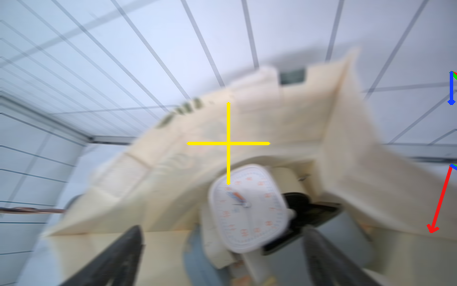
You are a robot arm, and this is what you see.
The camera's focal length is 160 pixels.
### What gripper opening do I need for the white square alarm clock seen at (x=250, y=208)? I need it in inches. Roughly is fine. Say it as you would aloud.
three inches

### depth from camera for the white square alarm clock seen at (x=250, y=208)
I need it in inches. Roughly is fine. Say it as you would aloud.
seven inches

